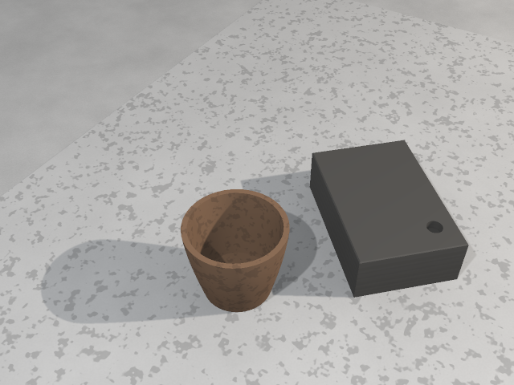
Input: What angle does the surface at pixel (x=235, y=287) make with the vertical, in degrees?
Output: about 10 deg
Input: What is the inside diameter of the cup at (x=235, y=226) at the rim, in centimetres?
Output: about 4.2cm
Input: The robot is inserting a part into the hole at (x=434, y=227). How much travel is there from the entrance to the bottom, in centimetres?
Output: about 0.5cm
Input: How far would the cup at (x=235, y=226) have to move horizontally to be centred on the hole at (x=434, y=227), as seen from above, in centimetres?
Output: about 9.2cm
